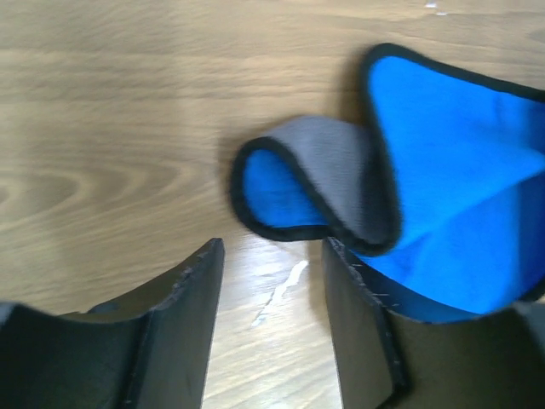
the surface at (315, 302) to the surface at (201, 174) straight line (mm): 104
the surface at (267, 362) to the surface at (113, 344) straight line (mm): 162
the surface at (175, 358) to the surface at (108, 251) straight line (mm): 92
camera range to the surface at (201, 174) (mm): 168
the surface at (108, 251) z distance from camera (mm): 155
